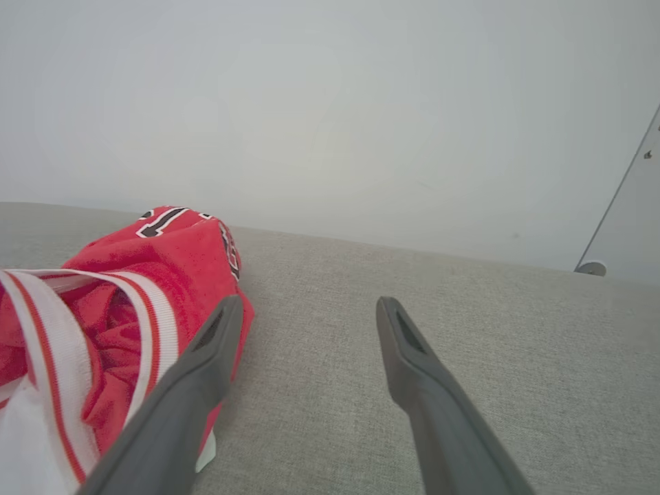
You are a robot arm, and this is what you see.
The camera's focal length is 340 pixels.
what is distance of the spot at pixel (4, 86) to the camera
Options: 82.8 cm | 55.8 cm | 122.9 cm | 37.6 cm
55.8 cm
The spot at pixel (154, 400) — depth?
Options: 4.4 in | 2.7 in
2.7 in
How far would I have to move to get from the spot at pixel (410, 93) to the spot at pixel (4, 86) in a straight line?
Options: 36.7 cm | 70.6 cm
70.6 cm
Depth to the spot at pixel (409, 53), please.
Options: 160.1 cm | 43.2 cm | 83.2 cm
43.2 cm
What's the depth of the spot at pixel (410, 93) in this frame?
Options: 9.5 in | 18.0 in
18.0 in
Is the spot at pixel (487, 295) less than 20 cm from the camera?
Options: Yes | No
No
